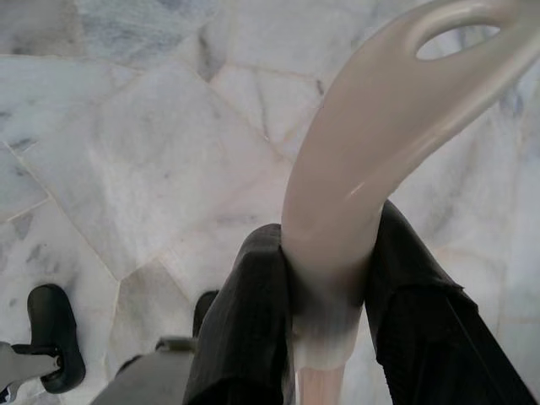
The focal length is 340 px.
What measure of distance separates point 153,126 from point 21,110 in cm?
25.2

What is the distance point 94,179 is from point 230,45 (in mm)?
384

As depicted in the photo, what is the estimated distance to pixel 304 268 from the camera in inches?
2.84

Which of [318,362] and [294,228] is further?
[318,362]

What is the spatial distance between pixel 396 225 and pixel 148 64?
72.8 cm

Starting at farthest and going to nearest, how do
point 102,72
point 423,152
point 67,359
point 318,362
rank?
point 102,72 > point 67,359 > point 318,362 > point 423,152

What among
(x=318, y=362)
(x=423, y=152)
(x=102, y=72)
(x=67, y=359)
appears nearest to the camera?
(x=423, y=152)

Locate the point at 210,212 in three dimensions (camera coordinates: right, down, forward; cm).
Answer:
(-11.7, 3.1, 66.4)

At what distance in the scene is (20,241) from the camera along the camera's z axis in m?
0.63

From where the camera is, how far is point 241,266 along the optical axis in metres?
0.07

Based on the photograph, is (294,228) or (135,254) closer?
(294,228)

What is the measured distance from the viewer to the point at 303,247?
0.229 feet

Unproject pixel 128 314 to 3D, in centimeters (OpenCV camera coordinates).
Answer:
(-26.4, 21.9, 63.0)

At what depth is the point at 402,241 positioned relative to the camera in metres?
0.07

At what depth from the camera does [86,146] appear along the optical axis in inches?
25.94

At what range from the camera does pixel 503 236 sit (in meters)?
0.73

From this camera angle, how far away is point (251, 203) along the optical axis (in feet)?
2.21

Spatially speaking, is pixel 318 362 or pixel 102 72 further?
pixel 102 72

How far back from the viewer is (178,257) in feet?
2.12

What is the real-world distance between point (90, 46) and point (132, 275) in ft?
1.51

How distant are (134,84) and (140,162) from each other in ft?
0.52

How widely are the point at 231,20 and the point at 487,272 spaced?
75.9 cm

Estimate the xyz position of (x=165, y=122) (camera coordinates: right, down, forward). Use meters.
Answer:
(-0.209, -0.146, 0.679)
